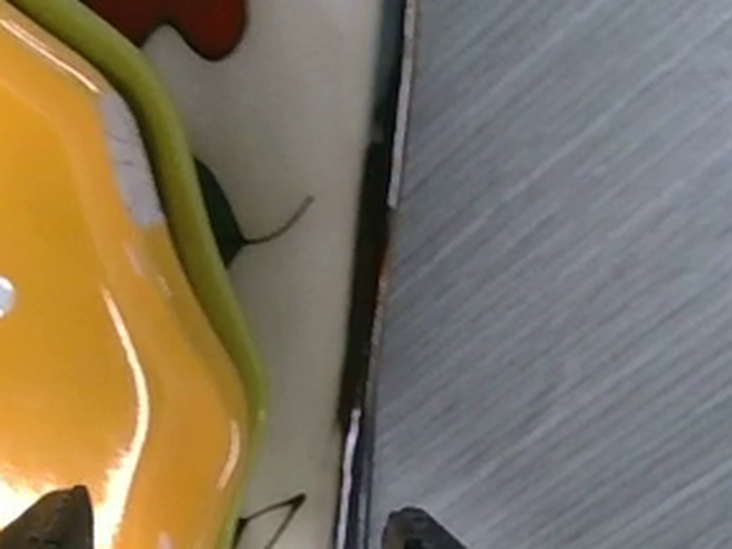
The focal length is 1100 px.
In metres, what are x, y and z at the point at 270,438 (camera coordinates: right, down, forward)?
(-0.017, 0.029, 0.191)

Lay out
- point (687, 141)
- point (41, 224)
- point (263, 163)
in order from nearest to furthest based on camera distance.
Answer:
point (41, 224) < point (263, 163) < point (687, 141)

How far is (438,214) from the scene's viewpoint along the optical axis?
212 millimetres

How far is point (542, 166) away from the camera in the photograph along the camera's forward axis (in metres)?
0.208

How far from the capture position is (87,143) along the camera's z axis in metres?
0.151

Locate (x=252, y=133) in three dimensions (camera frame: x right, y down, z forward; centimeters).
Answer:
(-1.9, -2.2, 18.0)

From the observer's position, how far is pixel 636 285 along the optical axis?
0.212m

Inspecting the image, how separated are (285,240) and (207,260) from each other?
2.2 centimetres

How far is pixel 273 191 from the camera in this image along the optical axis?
181 mm

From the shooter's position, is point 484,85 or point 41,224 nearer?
point 41,224

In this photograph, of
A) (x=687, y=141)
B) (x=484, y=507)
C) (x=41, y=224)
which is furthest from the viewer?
(x=484, y=507)

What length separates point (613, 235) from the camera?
0.688ft

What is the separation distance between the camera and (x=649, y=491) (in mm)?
223

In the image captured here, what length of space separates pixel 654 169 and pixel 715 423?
0.051m

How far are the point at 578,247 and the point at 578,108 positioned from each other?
0.025m

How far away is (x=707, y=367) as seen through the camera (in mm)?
215

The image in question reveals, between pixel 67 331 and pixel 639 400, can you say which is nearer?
pixel 67 331

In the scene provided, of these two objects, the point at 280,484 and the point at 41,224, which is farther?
the point at 280,484

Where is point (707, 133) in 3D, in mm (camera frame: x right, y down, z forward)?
(59, -24, 203)

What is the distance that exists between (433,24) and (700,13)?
1.76 inches

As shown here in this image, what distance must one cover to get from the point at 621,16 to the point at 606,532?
100mm

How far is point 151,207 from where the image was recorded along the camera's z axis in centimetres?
15.3
